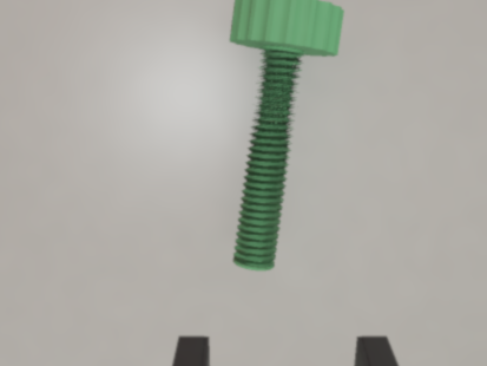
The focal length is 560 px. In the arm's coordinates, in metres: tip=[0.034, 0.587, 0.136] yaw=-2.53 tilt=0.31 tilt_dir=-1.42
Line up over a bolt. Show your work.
Bolt: pixel (282, 46)
Going straight down, the gripper lands at: (229, 233)
Gap right in the picture ≈ 0.020 m
Gap up in the picture ≈ 0.089 m
Picture right, in the arm's axes = (cos(yaw), sin(yaw)) = (cos(-2.53), sin(-2.53)) = (-0.819, -0.574)
Picture up, in the arm's axes = (-sin(yaw), cos(yaw)) = (0.574, -0.819)
Move = gap right × picture right + gap up × picture up = 0.020 × (-0.819, -0.574) + 0.089 × (0.574, -0.819) = (0.035, -0.084) m
New position = tip + move = (0.034, 0.587) + (0.035, -0.084) = (0.069, 0.503) m
Distance to move = √(0.035² + (-0.084)²) = 0.091 m
Lined up already (within 0.02 m)? 0.091 ≥ 0.02, so no
